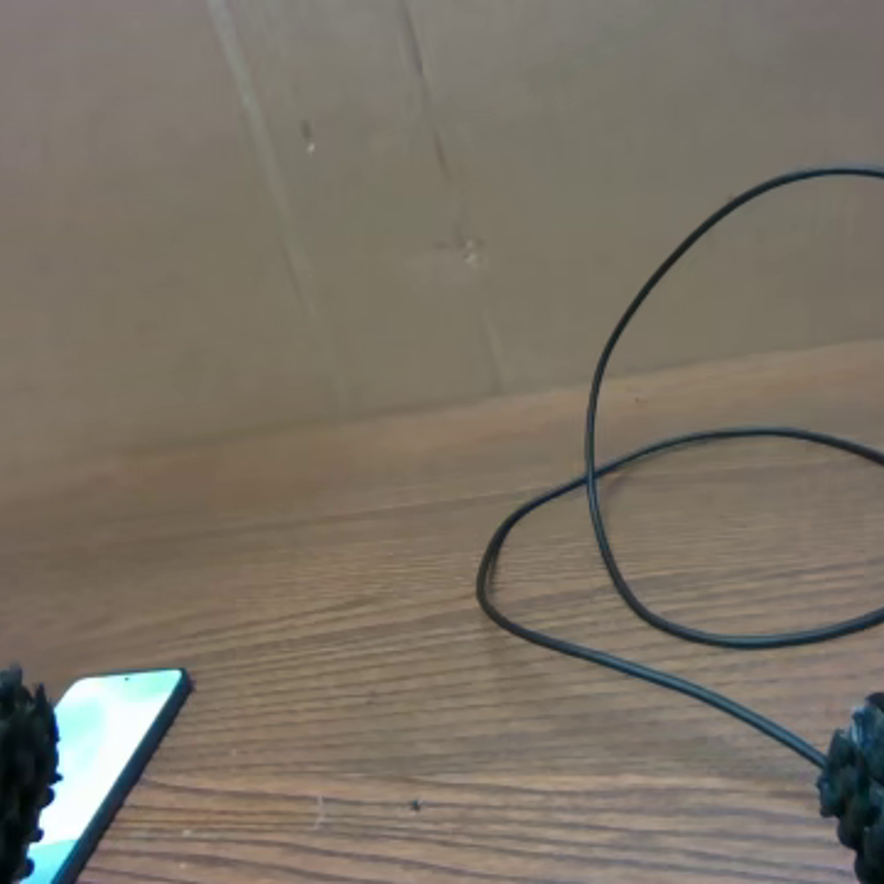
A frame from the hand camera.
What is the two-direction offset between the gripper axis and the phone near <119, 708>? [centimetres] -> 17.8 cm to the left, 22.3 cm down
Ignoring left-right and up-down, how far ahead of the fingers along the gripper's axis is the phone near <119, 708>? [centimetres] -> 23.9 cm
